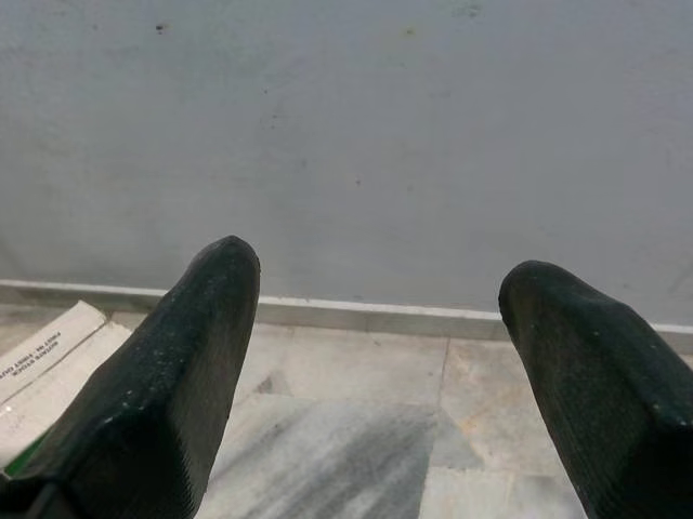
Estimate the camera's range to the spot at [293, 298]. The z-distance from the camera to the spot at [293, 298] is 0.996 m.
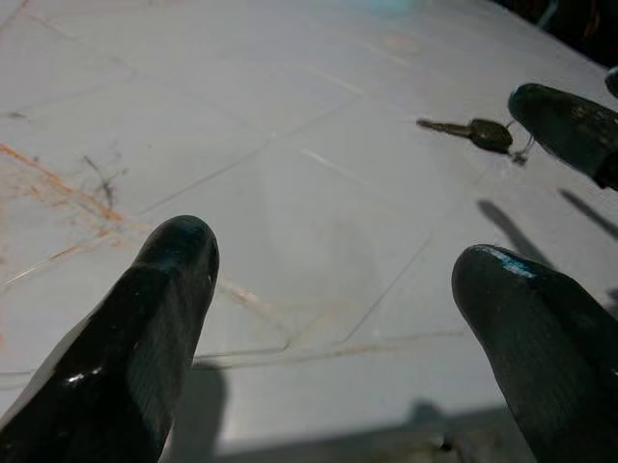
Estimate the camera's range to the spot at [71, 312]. The z-distance from the camera to the spot at [71, 312] is 0.139 m.
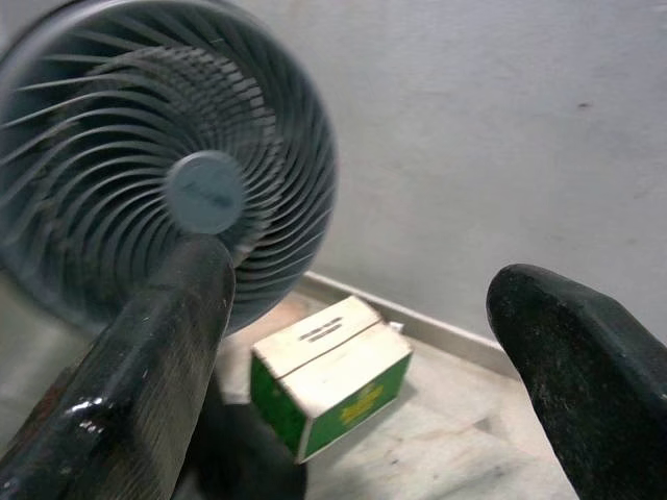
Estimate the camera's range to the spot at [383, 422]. The z-distance from the camera to the spot at [383, 422] is 0.943 m.
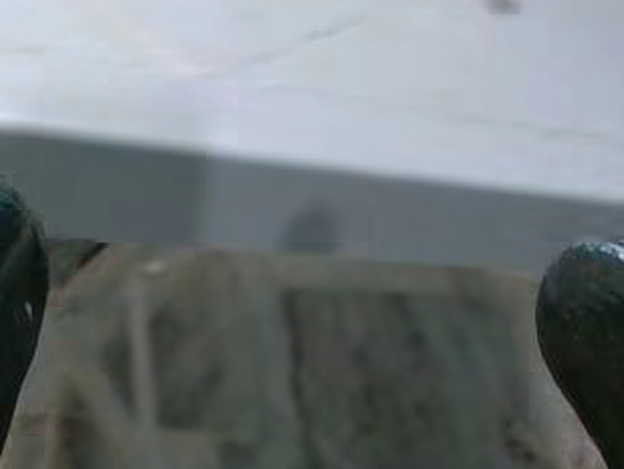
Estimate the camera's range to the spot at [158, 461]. The z-distance from the camera to the spot at [158, 461] is 0.931 m.
